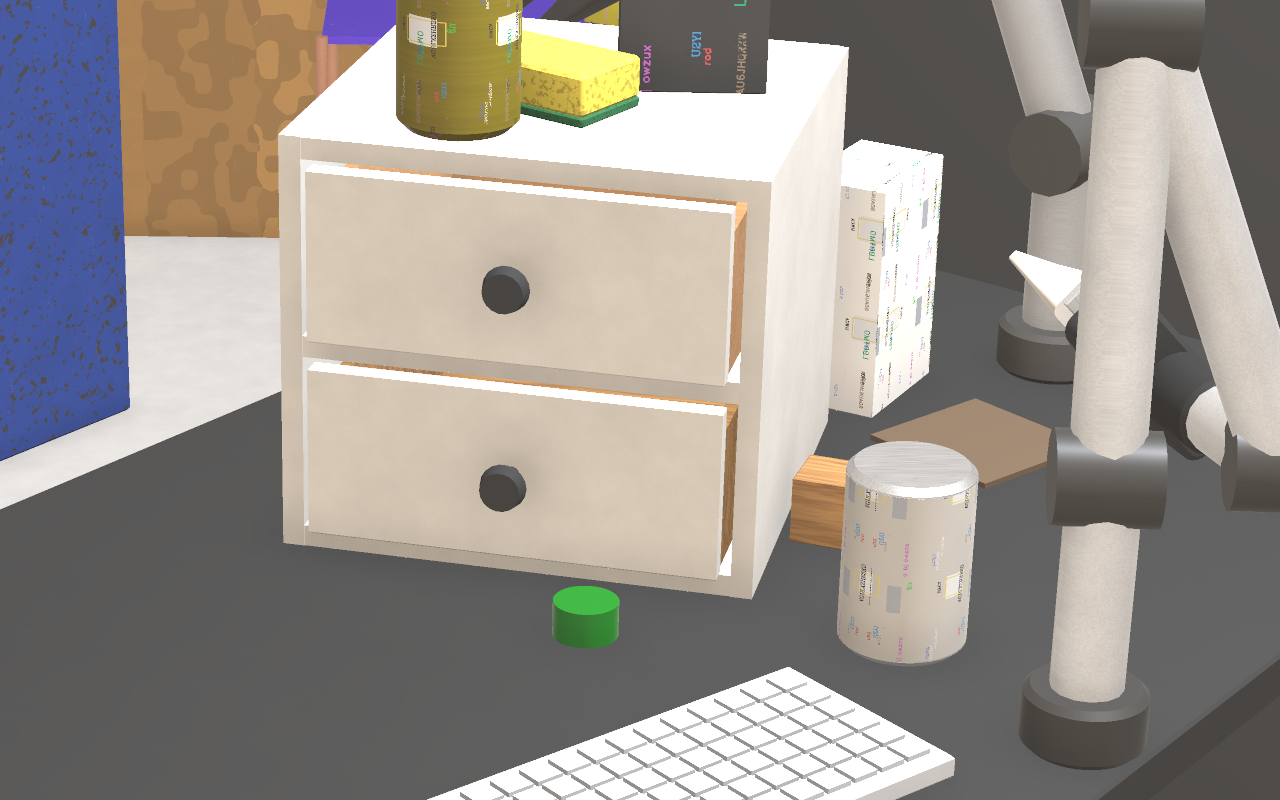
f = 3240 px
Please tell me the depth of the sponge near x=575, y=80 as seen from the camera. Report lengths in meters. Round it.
1.9 m
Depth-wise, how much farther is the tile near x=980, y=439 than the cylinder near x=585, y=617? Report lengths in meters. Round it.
0.3 m
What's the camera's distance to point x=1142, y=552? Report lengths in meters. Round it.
2.0 m
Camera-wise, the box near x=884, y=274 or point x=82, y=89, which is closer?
The box near x=884, y=274
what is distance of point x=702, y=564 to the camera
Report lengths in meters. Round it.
1.9 m
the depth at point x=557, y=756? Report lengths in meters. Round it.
1.7 m
